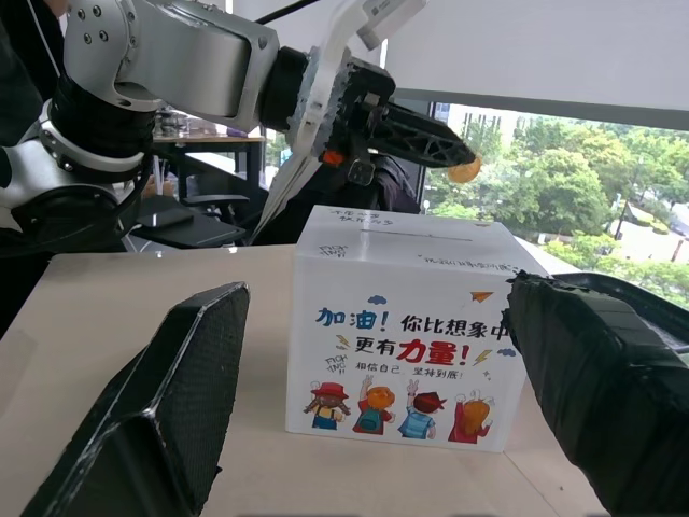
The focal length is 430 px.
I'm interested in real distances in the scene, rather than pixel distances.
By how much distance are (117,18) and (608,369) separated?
267 millimetres

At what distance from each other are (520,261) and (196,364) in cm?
25.1

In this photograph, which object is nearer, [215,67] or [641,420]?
[641,420]

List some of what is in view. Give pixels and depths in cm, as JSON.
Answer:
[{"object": "white box", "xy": [404, 329], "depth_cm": 27.2}]

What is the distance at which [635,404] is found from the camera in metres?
0.061

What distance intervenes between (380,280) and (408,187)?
660mm

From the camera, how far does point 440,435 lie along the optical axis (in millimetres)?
291

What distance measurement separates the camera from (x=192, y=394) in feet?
0.225

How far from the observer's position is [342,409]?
0.963ft

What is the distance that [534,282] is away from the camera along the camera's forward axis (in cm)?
8.8

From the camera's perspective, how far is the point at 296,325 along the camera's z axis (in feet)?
0.922

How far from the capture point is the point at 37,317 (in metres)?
0.443

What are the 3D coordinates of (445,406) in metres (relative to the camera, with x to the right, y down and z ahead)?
(0.072, 0.099, 0.284)

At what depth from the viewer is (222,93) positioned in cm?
23.3

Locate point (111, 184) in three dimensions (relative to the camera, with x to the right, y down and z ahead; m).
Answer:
(-0.166, -0.054, 0.308)

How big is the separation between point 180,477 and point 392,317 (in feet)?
0.705

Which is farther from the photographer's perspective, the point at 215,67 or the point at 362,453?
the point at 362,453

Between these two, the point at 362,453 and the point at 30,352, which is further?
the point at 30,352
